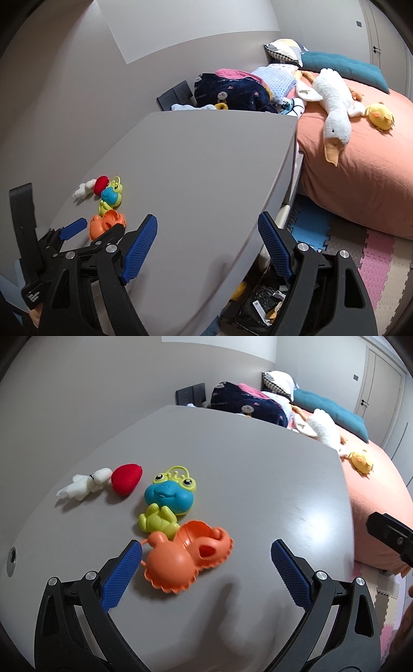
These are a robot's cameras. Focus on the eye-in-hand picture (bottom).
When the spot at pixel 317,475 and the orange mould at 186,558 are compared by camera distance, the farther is the spot at pixel 317,475.
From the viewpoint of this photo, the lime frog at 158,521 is 145 mm away.
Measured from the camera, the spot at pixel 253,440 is 270 mm away.
